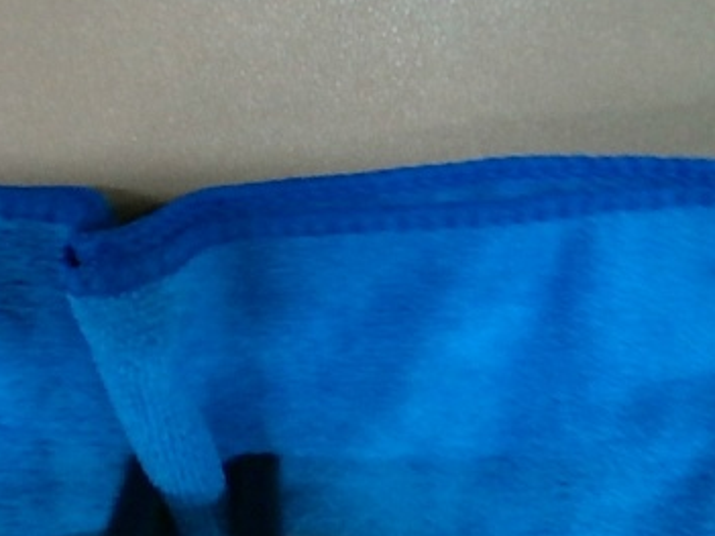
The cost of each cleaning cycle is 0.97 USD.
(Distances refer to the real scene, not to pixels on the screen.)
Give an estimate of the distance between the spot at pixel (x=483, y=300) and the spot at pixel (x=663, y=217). 0.036 m
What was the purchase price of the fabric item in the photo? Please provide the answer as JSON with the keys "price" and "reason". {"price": null, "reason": "The purchase price cannot be determined from the photo."}
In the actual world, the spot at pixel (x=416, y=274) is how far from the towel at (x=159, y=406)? 0.051 m
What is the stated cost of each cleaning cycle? The stated cost of each cleaning cycle is 0.97 USD.
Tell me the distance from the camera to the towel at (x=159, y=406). 0.131 m
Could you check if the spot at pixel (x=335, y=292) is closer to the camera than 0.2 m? Yep
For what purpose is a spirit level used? A spirit level is used to check whether a surface is perfectly horizontal or vertical.
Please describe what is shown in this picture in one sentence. The picture shows a close-up of a soft blue cloth with a darker blue stitched border, lying folded on a plain beige-grey surface, with dark shapes at the bottom edge.
